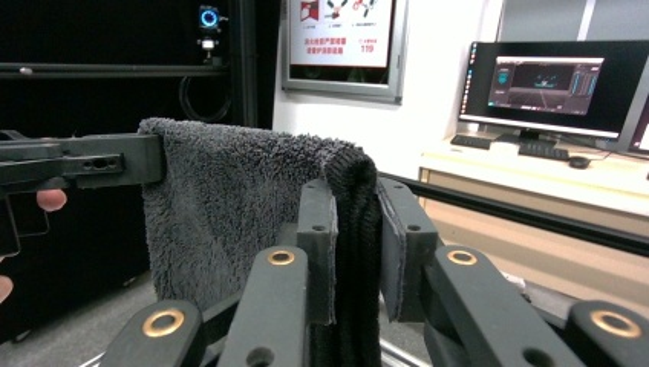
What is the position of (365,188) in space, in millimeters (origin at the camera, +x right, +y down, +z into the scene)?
(12, 2, 97)

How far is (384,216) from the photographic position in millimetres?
89

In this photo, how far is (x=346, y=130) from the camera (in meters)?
1.501

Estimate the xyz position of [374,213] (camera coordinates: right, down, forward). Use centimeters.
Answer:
(1.4, 0.9, 9.4)

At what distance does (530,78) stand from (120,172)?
1.611 metres

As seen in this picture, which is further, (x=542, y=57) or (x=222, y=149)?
(x=542, y=57)

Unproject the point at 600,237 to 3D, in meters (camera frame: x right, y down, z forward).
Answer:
(0.649, 0.128, 0.773)

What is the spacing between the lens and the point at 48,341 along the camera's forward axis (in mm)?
1299

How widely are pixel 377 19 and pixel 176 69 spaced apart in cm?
78.1

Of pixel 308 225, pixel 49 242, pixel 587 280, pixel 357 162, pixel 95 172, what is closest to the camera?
pixel 308 225

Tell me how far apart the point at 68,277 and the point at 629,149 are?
2208 millimetres

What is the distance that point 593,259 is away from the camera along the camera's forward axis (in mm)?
1086

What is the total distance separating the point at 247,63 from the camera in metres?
1.366

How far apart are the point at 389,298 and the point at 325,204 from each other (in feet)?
0.096

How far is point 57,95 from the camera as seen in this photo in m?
1.033

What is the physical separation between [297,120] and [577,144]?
4.102 ft

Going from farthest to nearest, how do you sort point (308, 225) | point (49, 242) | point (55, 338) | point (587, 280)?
point (55, 338) > point (49, 242) > point (587, 280) > point (308, 225)

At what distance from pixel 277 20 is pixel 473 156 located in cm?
93.1

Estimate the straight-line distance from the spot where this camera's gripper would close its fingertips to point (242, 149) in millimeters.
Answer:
62

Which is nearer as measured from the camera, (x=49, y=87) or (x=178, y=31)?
(x=49, y=87)

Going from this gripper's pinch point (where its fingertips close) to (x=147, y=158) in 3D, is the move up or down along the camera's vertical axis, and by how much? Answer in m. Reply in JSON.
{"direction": "up", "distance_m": 0.019}

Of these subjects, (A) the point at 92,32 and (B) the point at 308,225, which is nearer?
(B) the point at 308,225

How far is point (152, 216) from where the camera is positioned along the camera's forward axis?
0.193m

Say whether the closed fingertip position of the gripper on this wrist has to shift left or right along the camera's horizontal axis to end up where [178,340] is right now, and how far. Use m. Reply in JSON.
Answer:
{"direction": "left", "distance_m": 0.031}

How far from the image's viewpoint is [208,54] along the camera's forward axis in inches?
53.64

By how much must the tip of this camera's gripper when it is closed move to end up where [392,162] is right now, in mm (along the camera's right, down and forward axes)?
(282, -93, 1296)

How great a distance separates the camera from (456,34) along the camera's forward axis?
1.415 meters
